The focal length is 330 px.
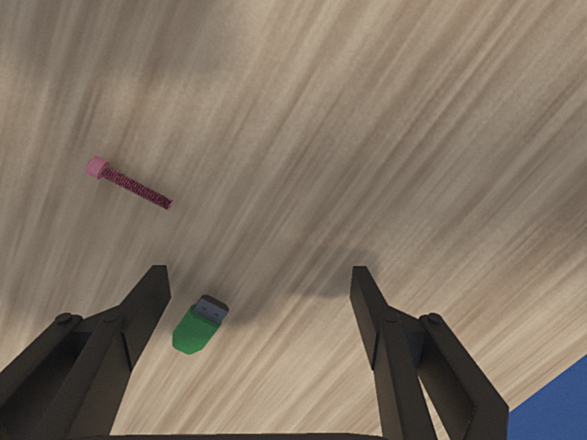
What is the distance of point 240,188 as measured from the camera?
13.4 cm

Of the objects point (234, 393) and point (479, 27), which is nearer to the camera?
point (479, 27)

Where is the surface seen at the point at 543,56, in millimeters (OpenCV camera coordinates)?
(86, -56, 114)

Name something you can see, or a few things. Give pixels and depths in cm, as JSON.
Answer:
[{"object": "plug", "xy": [199, 324], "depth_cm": 15.0}, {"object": "bolt", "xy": [105, 170], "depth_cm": 12.5}]

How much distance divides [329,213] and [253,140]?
0.139 feet

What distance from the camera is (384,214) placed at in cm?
13.9

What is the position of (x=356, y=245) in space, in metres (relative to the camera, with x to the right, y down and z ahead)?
(0.027, 0.011, 0.145)

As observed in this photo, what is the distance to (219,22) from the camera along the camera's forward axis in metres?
0.109

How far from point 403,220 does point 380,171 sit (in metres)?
0.024

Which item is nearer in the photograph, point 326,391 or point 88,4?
point 88,4

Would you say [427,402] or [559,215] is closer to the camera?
[559,215]

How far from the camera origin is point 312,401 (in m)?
0.187

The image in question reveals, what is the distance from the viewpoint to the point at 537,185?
134 millimetres

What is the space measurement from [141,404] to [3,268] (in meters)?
0.101

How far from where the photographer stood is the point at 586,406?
1.234m

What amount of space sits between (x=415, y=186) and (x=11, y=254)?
17.5cm

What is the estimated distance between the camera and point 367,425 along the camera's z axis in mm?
197

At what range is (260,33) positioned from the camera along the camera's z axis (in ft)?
0.363
